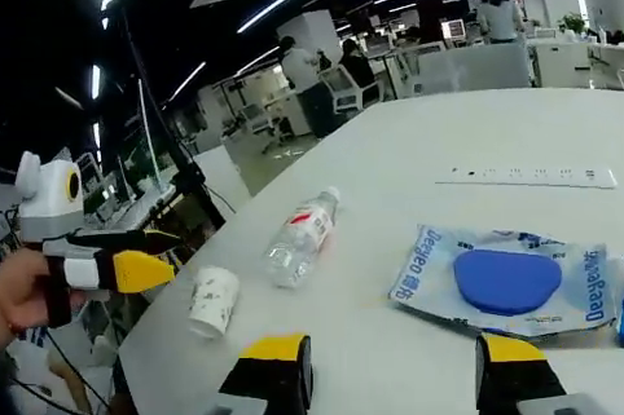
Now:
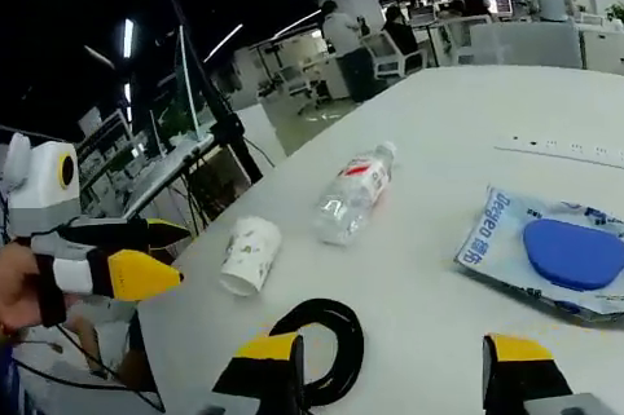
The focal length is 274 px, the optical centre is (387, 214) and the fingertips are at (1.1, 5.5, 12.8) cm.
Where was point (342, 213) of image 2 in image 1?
[288, 260]
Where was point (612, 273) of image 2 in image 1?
[545, 294]
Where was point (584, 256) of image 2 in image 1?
[515, 281]
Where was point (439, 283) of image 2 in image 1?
[378, 318]
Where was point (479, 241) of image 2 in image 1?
[410, 277]
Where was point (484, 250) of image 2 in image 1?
[416, 285]
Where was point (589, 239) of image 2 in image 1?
[521, 264]
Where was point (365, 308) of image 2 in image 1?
[315, 344]
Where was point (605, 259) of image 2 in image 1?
[537, 281]
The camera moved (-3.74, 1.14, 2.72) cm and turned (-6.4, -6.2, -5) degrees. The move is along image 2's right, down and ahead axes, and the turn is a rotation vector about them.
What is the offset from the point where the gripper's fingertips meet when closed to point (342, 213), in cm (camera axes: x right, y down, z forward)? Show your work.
Same point in image 1: (288, 260)
Lens distortion: too large to triangulate
Depth ≈ 30.6 cm
Right of the camera = (x - centre x) * depth / focal length = (342 - 387) * 30.6 / 274 = -5.0 cm
Down from the camera = (y - centre y) * depth / focal length = (213 - 214) * 30.6 / 274 = -0.1 cm
Offset = (right, down, depth) - fingertips = (-5.0, -0.1, 30.6) - (1.1, 5.5, 12.8) = (-6.1, -5.6, 17.8) cm
Would the fingertips close on that exact spot? no
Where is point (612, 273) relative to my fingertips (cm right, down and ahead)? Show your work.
Same point in image 1: (545, 294)
Lens distortion: too large to triangulate
Depth ≈ 17.2 cm
Right of the camera ≈ 19.4 cm
Down from the camera ≈ 5.1 cm
Offset = (right, down, depth) - fingertips = (19.4, 5.1, 17.2) - (1.1, 5.5, 12.8) = (18.3, -0.4, 4.4) cm
Would the fingertips close on that exact spot? no
